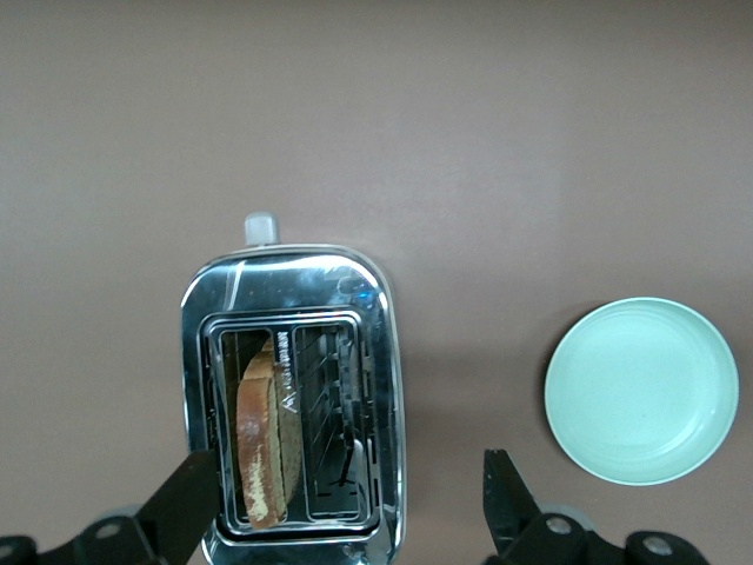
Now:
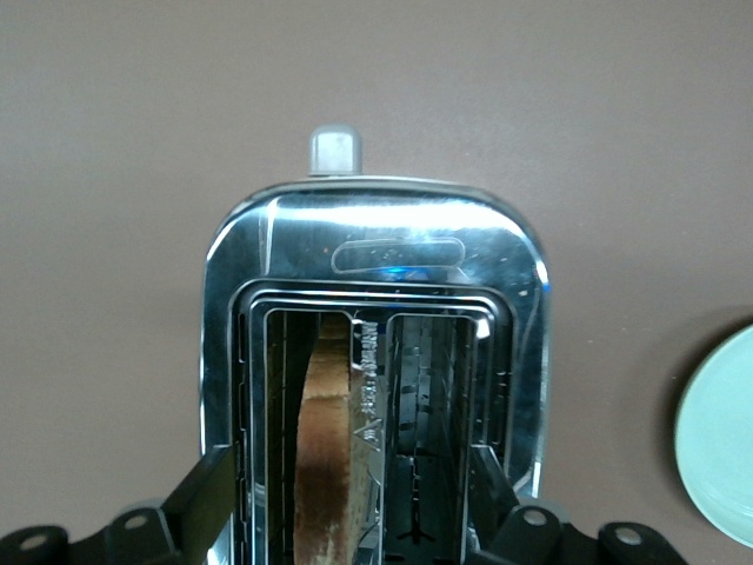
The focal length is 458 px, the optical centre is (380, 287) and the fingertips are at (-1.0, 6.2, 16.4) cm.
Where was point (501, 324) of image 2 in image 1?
[361, 326]
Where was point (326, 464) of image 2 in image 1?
[253, 411]
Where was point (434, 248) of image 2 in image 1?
[315, 285]
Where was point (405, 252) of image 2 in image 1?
[298, 289]
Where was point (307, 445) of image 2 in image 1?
[242, 402]
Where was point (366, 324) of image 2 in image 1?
[280, 334]
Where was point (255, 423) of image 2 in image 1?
[218, 403]
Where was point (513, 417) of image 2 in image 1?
[375, 382]
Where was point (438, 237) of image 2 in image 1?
[316, 278]
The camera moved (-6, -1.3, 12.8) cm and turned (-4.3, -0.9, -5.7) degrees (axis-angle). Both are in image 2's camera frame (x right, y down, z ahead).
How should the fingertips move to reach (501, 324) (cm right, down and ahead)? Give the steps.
Match in image 1: (361, 326)
Lens distortion: small
Corrected for the turn = (361, 326) rotated by (4.3, 0.9, 5.7) degrees = (366, 290)
Shift in x = 366 - 501 = -135 px
Pixels from centre = 366 - 380 = -14 px
Depth = (focal length × move right - pixels from centre × move ahead) / shift = (458 × (-6) - (-14) × 12.8) / (-135) = (-2748 - (-179.2)) / (-135) = -2568.8 / (-135) = 19.0 cm
Right of the camera = (x - centre x) × depth / focal length = (501 - 380) × 19.0 / 458 = 5.0 cm
Down from the camera = (y - centre y) × depth / focal length = (324 - 287) × 19.0 / 458 = 1.5 cm
Offset = (right, down, depth) - fingertips = (5.0, 1.5, 19.0) - (-1.0, 6.2, 16.4) = (6.0, -4.7, 2.6) cm
Between the fingers? no
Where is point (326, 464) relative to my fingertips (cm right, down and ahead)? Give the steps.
Match in image 1: (253, 411)
Lens distortion: small
Corrected for the turn = (253, 411) rotated by (4.3, 0.9, 5.7) degrees = (253, 362)
Shift in y = 362 - 464 = -102 px
Pixels from centre = 362 - 287 = 75 px
Depth = (focal length × move down - pixels from centre × move ahead) / shift = (458 × (-1.3) - 75 × 12.8) / (-102) = (-595.4 - 960) / (-102) = -1555.4 / (-102) = 15.2 cm
Right of the camera = (x - centre x) × depth / focal length = (326 - 380) × 15.2 / 458 = -1.8 cm
Down from the camera = (y - centre y) × depth / focal length = (464 - 287) × 15.2 / 458 = 5.9 cm
Offset = (right, down, depth) - fingertips = (-1.8, 5.9, 15.2) - (-1.0, 6.2, 16.4) = (-0.8, -0.3, -1.2) cm
Between the fingers? yes
